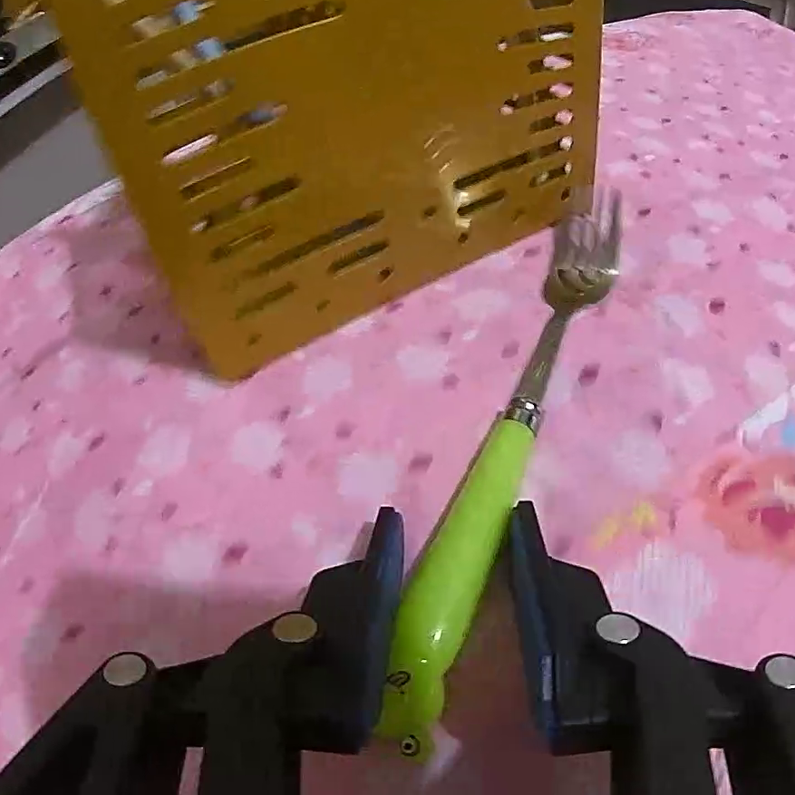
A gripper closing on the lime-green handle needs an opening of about 0.6 inches.
